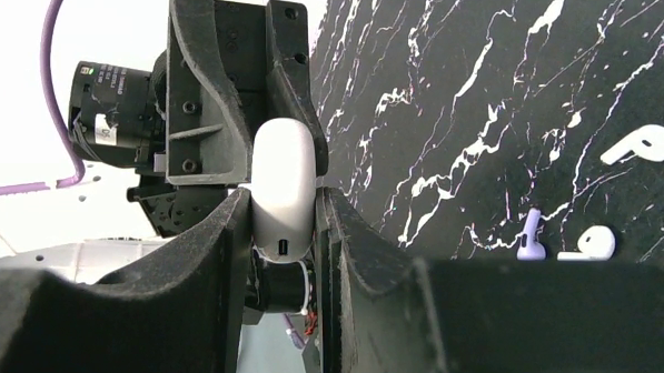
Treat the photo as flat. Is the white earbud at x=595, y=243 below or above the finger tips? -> Below.
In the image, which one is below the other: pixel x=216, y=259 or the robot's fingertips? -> Pixel x=216, y=259.
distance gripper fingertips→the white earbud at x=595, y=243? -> ~15.9 cm.
